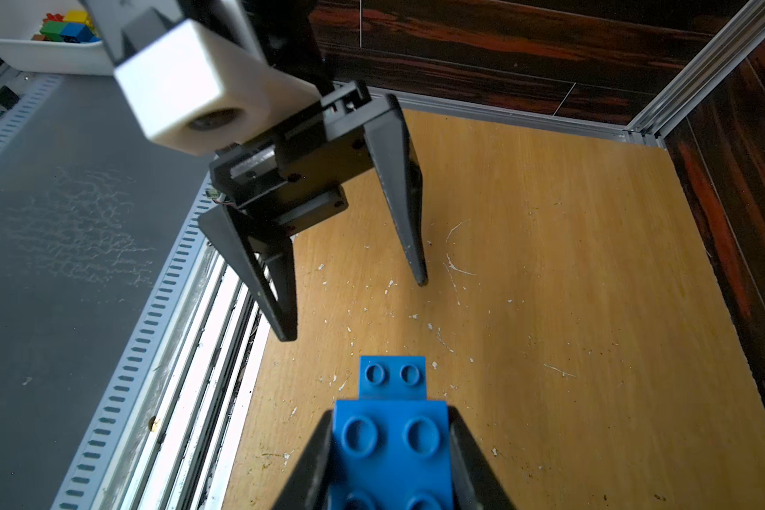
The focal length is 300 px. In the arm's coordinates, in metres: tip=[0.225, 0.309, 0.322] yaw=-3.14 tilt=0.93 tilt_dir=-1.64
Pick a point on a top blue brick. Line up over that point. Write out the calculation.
Top blue brick: pixel (391, 451)
Where the gripper would land: (382, 425)
Gap right in the picture ~ 0.000 m
Gap up in the picture ~ -0.005 m
Picture right, in the arm's axes = (cos(yaw), sin(yaw)) = (cos(-3.14), sin(-3.14)) = (-1.000, -0.002)
Picture up, in the arm's axes = (-sin(yaw), cos(yaw)) = (0.002, -1.000)
Move = gap right * picture right + gap up * picture up = 0.000 * (-1.000, -0.002) + (-0.005) * (0.002, -1.000) = (0.000, 0.005) m
New position = tip + move = (0.225, 0.309) + (0.000, 0.005) = (0.225, 0.314) m
Distance to move = sqrt(0.000**2 + 0.005**2) = 0.005 m
Lined up before moving (within 0.02 m)? 0.005 < 0.02, so yes
